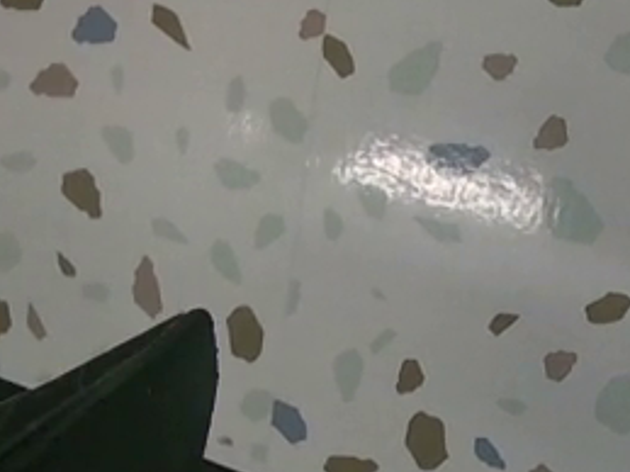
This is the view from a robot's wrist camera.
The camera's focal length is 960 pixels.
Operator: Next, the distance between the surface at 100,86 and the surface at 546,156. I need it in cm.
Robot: It's about 15.6 centimetres.
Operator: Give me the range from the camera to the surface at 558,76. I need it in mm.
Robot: It's roughly 254 millimetres from the lens.
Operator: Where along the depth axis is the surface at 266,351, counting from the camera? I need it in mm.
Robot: 322 millimetres or so.
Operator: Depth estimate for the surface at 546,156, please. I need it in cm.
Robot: That's 26.0 centimetres.
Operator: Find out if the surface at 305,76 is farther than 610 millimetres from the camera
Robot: no
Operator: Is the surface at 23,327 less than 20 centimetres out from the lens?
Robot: no
